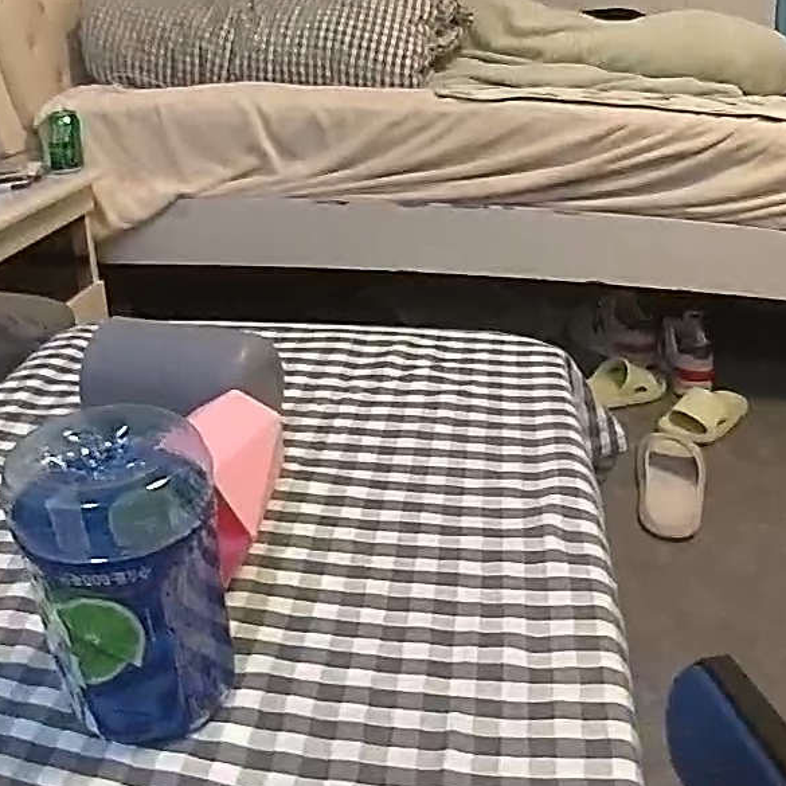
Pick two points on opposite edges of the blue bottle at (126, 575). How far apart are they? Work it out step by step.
Real size ≈ 6.0 cm
Endpoints: (38, 586), (217, 565)
Size in the image = √((217 − 38)² + (586 − 565)²) = 180 px
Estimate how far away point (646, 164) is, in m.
1.385
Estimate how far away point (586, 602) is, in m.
0.345
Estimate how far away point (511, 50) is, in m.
1.853
